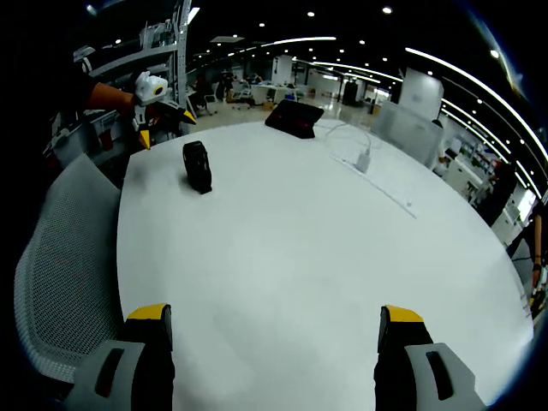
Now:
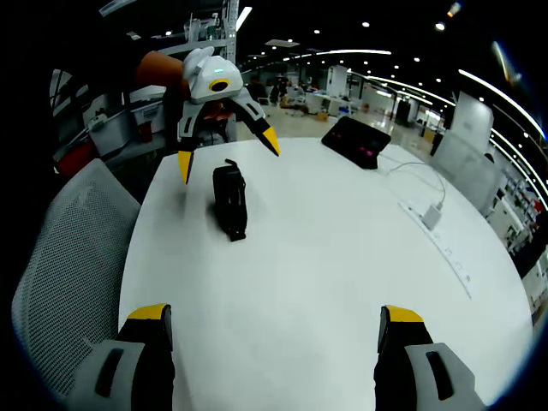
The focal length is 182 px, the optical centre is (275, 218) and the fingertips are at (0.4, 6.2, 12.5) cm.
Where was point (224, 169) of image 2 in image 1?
[191, 144]
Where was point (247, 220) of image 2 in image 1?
[211, 178]
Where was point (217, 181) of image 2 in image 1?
[186, 153]
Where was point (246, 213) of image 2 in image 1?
[210, 174]
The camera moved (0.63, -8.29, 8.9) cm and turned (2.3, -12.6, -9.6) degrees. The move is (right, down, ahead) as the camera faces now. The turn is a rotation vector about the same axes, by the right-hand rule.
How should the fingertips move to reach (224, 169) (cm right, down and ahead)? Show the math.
Same point in image 1: (191, 144)
Lens distortion: too large to triangulate
Depth: about 26.4 cm
Right of the camera: about -7.8 cm
Down from the camera: about -7.6 cm
Offset = (right, down, depth) - fingertips = (-7.8, -7.6, 26.4) - (0.4, 6.2, 12.5) = (-8.2, -13.8, 13.9) cm
Would closing now pinch that exact spot? no
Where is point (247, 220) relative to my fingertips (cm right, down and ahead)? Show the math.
Same point in image 1: (211, 178)
Lens distortion: too large to triangulate
Depth: about 27.3 cm
Right of the camera = (x - centre x) * depth / focal length = (247 - 275) * 27.3 / 182 = -4.2 cm
Down from the camera = (y - centre y) * depth / focal length = (220 - 218) * 27.3 / 182 = 0.3 cm
Offset = (right, down, depth) - fingertips = (-4.2, 0.3, 27.3) - (0.4, 6.2, 12.5) = (-4.6, -5.9, 14.8) cm
Would closing now pinch that exact spot? no
